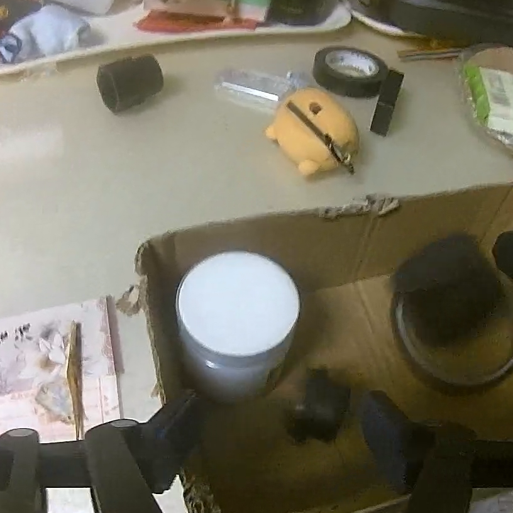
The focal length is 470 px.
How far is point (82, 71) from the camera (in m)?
0.39
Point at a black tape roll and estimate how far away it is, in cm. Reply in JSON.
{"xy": [350, 72], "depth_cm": 41.7}
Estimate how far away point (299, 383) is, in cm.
24.6
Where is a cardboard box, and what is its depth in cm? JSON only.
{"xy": [249, 475], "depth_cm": 21.8}
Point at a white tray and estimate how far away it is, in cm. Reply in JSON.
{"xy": [113, 33], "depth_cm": 42.5}
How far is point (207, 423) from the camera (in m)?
0.23
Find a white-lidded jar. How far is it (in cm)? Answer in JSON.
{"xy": [239, 302], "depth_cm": 19.7}
